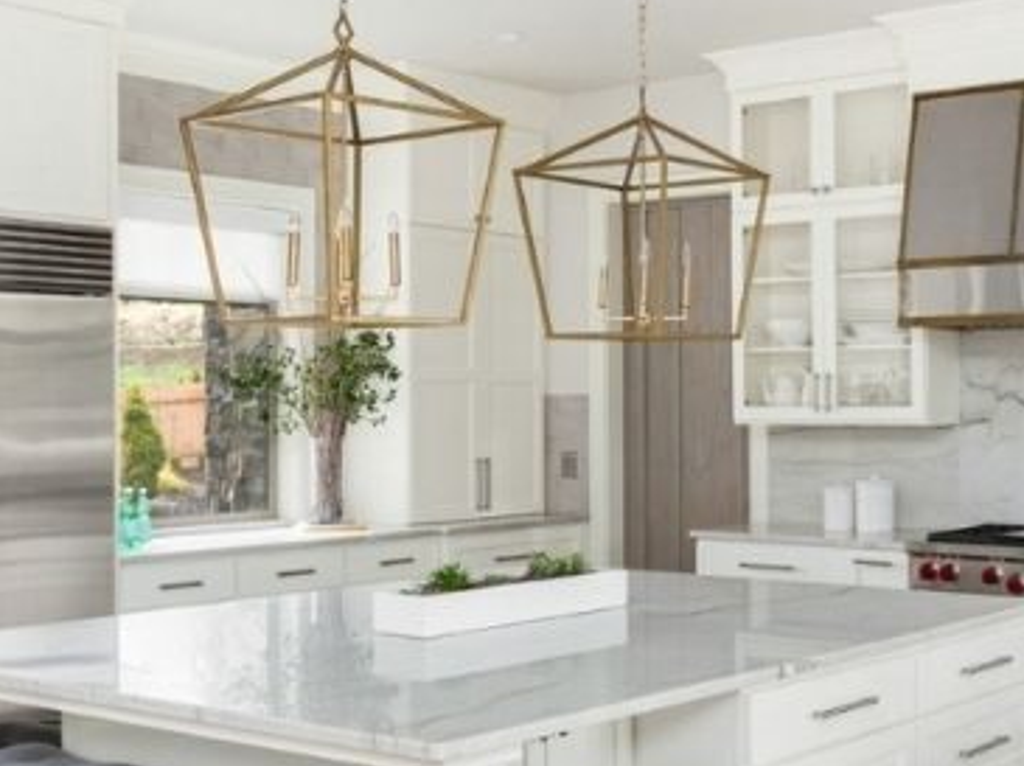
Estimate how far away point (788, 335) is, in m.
6.660
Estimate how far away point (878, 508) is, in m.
6.527
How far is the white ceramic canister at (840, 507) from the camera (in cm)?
659.4
